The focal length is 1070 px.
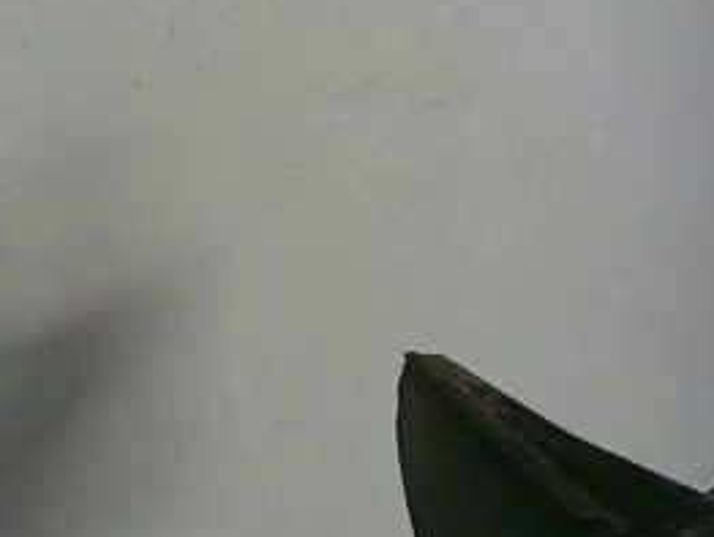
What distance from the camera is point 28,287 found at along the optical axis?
18.5 centimetres

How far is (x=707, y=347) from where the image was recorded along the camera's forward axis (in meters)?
0.377

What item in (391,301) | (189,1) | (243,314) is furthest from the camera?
(391,301)

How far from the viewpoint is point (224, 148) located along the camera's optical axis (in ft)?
0.679

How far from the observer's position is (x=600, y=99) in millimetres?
290

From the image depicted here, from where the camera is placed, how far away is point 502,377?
0.300m

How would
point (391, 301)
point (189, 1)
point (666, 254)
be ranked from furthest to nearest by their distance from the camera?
point (666, 254) > point (391, 301) > point (189, 1)

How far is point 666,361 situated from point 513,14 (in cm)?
14.9

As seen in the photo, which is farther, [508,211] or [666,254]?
[666,254]

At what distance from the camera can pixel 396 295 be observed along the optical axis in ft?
0.847

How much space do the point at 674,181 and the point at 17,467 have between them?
211 mm

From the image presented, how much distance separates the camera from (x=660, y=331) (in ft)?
1.157

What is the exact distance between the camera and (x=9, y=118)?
0.565 ft

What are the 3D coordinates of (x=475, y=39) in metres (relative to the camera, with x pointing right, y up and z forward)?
(0.025, 0.051, 0.248)

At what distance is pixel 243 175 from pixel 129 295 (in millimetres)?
33

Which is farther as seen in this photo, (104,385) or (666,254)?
(666,254)

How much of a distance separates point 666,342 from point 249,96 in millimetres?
195

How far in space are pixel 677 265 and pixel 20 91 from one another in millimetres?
231

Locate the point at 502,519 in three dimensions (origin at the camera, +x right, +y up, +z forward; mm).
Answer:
(14, -25, 111)

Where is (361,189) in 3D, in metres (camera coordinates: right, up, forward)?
(0.000, 0.017, 0.238)

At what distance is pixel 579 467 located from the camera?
0.106m

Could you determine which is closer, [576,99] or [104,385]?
[104,385]

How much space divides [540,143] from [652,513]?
7.52 inches
